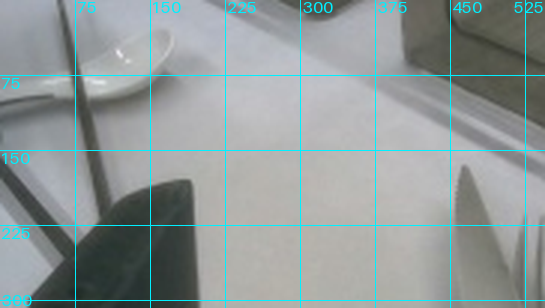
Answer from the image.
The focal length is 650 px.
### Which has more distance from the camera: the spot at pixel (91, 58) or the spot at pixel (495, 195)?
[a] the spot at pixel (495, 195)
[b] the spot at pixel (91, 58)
[b] the spot at pixel (91, 58)

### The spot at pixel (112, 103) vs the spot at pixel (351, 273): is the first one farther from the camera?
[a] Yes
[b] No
[a] Yes

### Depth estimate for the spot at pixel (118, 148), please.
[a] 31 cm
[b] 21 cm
[a] 31 cm

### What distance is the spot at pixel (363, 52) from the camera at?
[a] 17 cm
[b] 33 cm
[b] 33 cm

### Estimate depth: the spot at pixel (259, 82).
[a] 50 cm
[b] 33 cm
[b] 33 cm

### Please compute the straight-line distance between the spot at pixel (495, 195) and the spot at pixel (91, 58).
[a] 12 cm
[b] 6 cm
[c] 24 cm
[c] 24 cm

